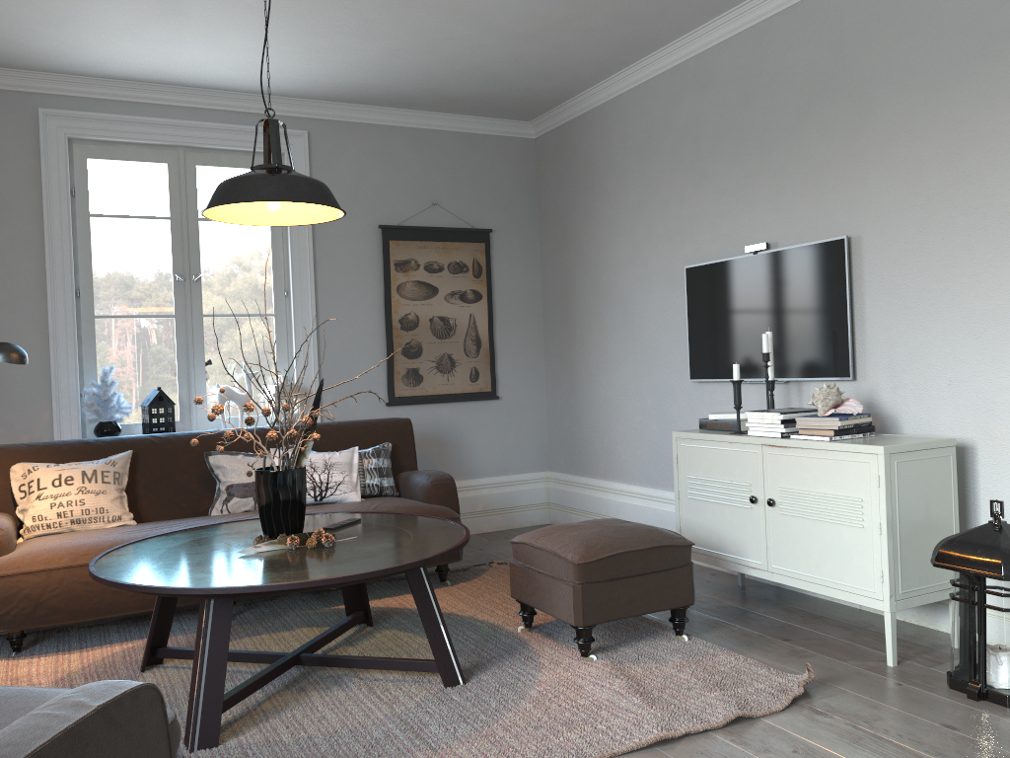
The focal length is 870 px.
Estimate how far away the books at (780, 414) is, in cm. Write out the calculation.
Opposite edges: (747, 415), (816, 413)
True span ≈ 28.6 cm
Span in pixels = √((816 - 747)² + (415 - 413)²) = 69 px
Depth = focal length · true span / span in pixels = 870 · 28.6 / 69 = 360.6 cm
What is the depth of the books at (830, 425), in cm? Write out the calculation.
Opposite edges: (796, 427), (872, 424)
True span ≈ 29.2 cm
Span in pixels = √((872 - 796)² + (427 - 424)²) = 76 px
Depth = focal length · true span / span in pixels = 870 · 29.2 / 76 = 334.3 cm
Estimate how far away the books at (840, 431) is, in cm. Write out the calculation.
Opposite edges: (797, 434), (874, 428)
True span ≈ 30.1 cm
Span in pixels = √((874 - 797)² + (434 - 428)²) = 77 px
Depth = focal length · true span / span in pixels = 870 · 30.1 / 77 = 340.1 cm
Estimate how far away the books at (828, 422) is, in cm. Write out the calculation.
Opposite edges: (796, 423), (871, 421)
True span ≈ 29.0 cm
Span in pixels = √((871 - 796)² + (423 - 421)²) = 75 px
Depth = focal length · true span / span in pixels = 870 · 29.0 / 75 = 336.4 cm
